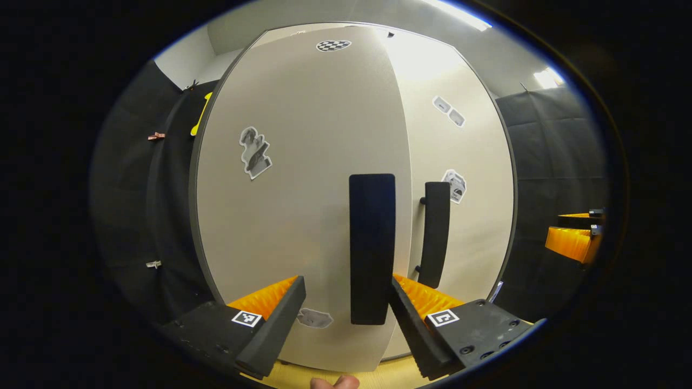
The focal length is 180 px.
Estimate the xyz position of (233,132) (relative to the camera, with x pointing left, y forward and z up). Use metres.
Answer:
(0.123, 0.149, 0.081)

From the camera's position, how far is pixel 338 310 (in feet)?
0.455

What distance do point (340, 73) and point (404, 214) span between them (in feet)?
0.559

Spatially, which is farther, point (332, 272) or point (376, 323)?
point (332, 272)

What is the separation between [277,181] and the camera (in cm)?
14.3

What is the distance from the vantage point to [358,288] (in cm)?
10.4

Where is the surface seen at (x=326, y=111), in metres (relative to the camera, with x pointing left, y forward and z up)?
(0.017, 0.138, 0.089)

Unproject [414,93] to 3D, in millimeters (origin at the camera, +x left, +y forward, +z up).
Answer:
(-99, 187, 167)

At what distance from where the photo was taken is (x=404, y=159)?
0.130 meters

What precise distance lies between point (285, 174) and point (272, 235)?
63mm

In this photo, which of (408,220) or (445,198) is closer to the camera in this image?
(408,220)

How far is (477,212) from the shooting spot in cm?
19.2

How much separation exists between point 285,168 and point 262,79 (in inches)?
5.79

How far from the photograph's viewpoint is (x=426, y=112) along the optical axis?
18.8cm

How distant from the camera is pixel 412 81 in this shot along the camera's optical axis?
0.615ft

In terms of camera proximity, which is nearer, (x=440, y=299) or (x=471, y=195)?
(x=440, y=299)

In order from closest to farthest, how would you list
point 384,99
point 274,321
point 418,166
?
point 274,321, point 384,99, point 418,166

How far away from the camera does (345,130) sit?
13.6 centimetres

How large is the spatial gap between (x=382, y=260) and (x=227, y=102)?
0.260 m

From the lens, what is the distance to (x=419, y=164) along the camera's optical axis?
185mm

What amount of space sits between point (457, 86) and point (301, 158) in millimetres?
304

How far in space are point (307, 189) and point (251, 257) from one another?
9.9 centimetres

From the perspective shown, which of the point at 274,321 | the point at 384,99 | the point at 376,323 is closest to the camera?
the point at 274,321
